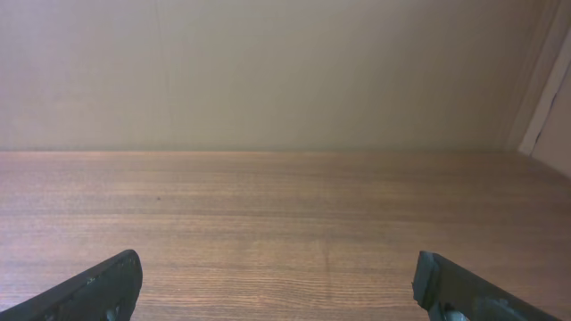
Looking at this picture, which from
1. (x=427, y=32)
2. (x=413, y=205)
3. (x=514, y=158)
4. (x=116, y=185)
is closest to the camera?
(x=413, y=205)

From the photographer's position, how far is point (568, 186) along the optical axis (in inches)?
19.34

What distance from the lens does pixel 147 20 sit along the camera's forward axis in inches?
20.81

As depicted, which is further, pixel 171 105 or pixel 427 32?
pixel 171 105

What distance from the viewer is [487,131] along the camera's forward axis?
0.621 metres

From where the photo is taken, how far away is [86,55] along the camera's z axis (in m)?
0.556

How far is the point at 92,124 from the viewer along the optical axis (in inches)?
24.28

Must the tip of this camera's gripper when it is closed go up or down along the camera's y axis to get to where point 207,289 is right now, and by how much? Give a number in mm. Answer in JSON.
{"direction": "down", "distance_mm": 103}

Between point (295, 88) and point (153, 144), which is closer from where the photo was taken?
point (295, 88)

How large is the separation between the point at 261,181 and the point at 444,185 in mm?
317

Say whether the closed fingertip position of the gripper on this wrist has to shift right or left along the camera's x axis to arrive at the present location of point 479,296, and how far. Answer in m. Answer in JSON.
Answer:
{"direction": "right", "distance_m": 0.046}

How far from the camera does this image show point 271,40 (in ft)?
1.789

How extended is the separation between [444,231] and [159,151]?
1.825 ft

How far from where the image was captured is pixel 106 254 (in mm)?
350

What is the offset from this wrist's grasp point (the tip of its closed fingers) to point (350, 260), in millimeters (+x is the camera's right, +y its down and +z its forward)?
(80, 85, 248)

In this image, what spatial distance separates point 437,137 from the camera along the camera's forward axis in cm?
62.8

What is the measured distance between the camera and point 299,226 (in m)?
0.401

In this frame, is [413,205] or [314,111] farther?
[314,111]

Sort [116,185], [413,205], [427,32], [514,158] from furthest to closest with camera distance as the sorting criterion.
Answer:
[514,158], [427,32], [116,185], [413,205]

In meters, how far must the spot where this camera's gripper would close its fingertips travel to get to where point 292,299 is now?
0.227

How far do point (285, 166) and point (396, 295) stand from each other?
31.3cm

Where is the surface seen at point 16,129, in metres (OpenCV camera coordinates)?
(-0.576, -0.065, 0.621)

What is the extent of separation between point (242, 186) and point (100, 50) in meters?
0.386

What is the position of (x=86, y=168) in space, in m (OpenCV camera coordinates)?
(-0.380, 0.018, 0.555)

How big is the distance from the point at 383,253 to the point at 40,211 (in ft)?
1.620

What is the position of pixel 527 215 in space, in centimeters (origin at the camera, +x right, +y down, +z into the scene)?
(35.9, 8.1, 42.0)

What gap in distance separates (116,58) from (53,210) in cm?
30.3
